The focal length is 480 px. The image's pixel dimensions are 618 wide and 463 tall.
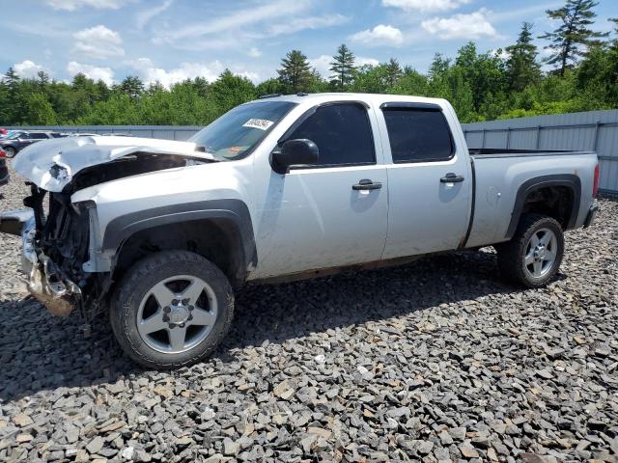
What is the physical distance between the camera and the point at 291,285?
5.06 m

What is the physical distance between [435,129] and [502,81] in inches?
2550

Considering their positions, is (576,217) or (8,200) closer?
(576,217)

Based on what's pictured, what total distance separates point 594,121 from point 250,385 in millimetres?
14321

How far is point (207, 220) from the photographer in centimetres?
333

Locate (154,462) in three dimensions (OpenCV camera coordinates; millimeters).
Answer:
(-802, 1204, 2480)

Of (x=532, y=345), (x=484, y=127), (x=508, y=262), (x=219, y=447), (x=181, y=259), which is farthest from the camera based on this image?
(x=484, y=127)

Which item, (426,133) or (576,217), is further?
(576,217)

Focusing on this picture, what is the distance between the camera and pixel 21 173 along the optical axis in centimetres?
339

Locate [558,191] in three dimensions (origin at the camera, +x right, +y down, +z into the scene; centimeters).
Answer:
(274, -44, 524)

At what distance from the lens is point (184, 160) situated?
11.4 ft

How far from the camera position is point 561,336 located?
13.1 ft

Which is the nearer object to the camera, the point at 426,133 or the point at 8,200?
the point at 426,133

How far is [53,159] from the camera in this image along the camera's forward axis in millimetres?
3156

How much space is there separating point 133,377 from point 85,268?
83 cm

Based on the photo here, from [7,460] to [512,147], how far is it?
58.1 ft

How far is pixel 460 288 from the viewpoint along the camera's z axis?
5113 mm

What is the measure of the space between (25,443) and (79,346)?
110 centimetres

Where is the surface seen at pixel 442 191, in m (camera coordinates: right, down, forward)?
(1.20, -0.36, 4.27)

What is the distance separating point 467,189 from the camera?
14.5 feet

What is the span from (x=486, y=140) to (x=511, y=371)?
56.9 feet

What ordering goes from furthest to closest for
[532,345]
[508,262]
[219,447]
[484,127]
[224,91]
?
[224,91] > [484,127] > [508,262] > [532,345] > [219,447]

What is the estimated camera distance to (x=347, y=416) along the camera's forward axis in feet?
9.38
